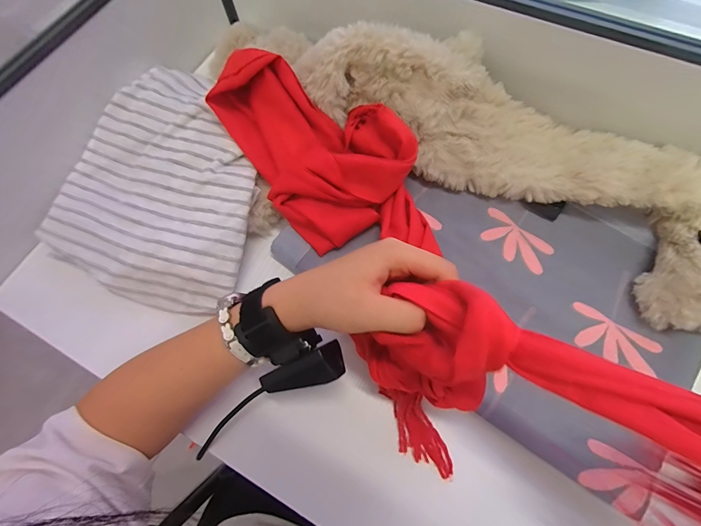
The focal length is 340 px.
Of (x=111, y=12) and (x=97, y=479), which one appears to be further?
(x=111, y=12)

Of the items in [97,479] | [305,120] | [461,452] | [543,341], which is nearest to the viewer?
[543,341]

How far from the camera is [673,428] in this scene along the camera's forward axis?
15.0cm

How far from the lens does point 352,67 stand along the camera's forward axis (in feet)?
1.224

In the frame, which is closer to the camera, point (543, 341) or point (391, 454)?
point (543, 341)

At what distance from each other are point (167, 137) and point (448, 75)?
32.4 centimetres

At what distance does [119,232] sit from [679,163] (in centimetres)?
58.7

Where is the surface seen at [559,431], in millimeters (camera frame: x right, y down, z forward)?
(191, 154, 315)

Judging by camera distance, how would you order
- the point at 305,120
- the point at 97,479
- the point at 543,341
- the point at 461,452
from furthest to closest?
the point at 305,120, the point at 461,452, the point at 97,479, the point at 543,341

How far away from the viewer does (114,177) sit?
0.410 meters

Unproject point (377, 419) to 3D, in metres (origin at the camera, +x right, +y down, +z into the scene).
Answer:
(0.029, 0.165, 0.361)

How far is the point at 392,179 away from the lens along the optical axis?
1.219 feet

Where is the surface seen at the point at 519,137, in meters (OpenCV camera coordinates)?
(0.193, -0.144, 0.392)

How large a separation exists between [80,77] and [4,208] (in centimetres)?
18.6

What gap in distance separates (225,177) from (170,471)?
1.044 metres

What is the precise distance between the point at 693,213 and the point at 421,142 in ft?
0.932

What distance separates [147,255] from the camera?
1.200 feet

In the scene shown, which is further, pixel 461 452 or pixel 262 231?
pixel 262 231

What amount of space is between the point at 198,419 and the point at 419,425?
0.217 meters

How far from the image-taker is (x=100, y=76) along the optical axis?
43.2 cm

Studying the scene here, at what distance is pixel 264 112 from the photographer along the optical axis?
38.1 centimetres

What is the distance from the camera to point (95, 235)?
381 mm

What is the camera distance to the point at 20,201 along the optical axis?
0.437 metres
